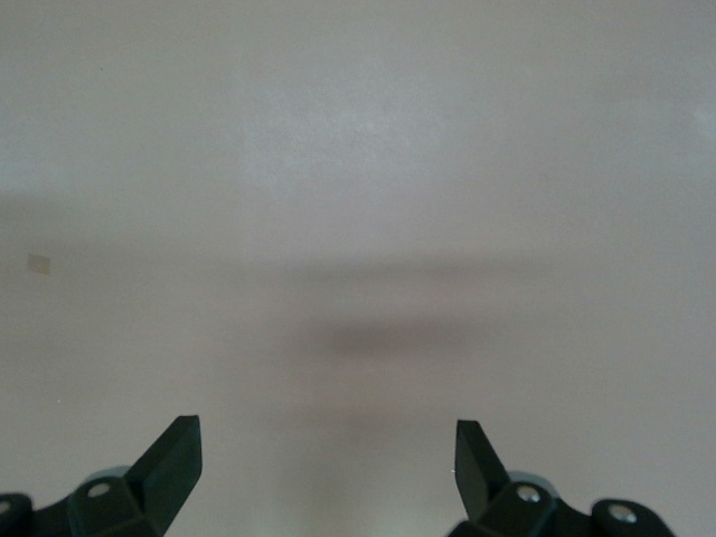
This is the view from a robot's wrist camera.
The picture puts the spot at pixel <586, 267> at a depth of 54.6 centimeters.
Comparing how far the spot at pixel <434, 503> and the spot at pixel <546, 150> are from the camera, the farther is the spot at pixel <434, 503>.
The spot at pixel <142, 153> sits 53.5 centimeters from the camera.
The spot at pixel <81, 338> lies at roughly 57.8 centimeters from the camera.
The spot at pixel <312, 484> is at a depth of 60.7 centimeters.
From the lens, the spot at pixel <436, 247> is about 54.6 centimeters away.
